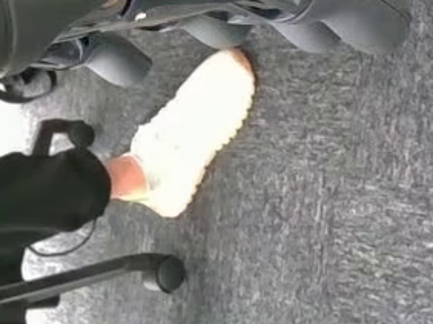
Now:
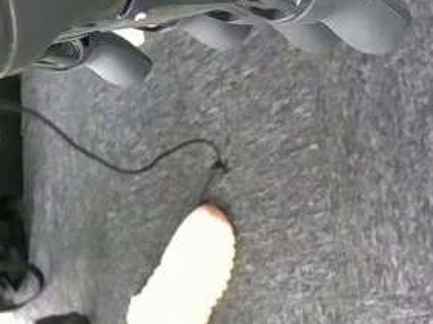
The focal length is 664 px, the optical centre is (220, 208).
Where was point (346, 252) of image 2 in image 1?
[361, 133]
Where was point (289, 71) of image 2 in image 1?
out of view
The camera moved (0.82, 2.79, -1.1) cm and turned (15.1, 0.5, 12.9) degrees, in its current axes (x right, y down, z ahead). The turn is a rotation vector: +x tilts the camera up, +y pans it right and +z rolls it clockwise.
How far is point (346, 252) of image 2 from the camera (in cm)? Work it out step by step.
Same point in image 1: (361, 133)
Lens distortion: small
Corrected for the turn = (361, 133) rotated by (-15.1, -0.5, -12.9) degrees = (354, 278)
Disparity in y = 278 - 252 = 26 px
Pixels from centre = 278 - 208 = 70 px
Depth = (focal length * move down - pixels from centre * move ahead) / disparity = (664 * 2.79 - 70 * (-1.1)) / 26 = (1852.56 - (-77)) / 26 = 1929.56 / 26 = 74.2 cm
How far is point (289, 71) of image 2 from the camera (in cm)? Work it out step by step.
Same point in image 1: out of view, so can't triangulate
Depth by eye ~ 80.6 cm
